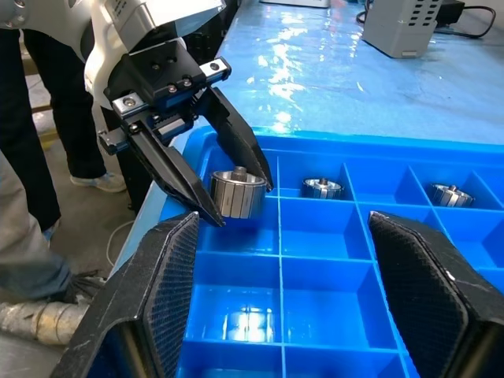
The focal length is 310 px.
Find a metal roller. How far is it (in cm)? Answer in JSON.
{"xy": [237, 190], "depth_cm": 18.4}
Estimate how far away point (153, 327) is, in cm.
6.2
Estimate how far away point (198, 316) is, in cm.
18.8
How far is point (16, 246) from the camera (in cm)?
71.6
